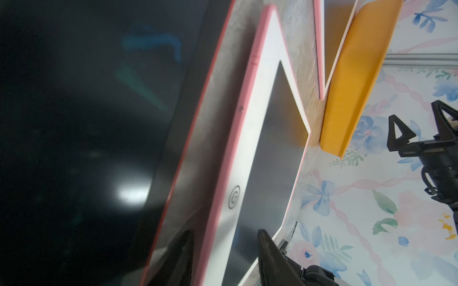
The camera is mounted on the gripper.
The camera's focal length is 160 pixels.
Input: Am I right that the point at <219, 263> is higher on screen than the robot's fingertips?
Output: no
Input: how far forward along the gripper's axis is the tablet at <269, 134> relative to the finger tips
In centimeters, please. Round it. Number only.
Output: 4
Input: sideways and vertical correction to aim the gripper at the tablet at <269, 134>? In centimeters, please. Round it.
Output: right: 3, up: 4
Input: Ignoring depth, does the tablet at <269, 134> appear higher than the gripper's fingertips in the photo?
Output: yes
